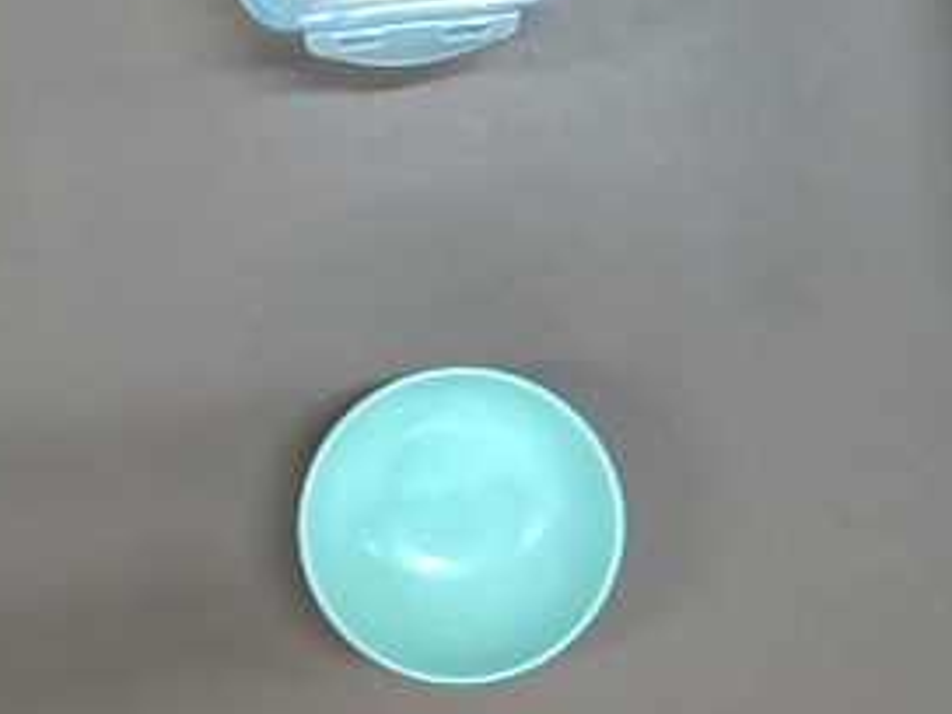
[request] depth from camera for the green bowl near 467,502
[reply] Approximately 60.5 cm.
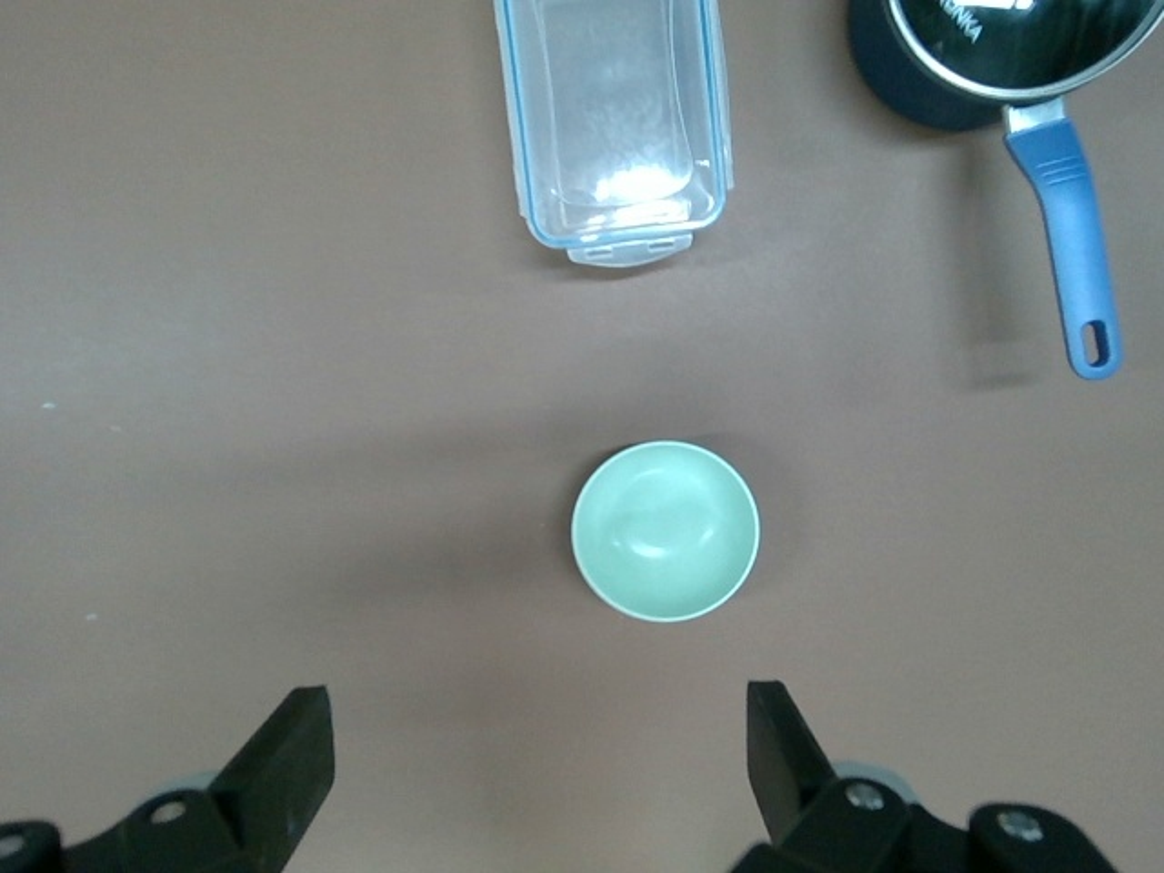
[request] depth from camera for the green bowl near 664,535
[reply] Approximately 55.1 cm.
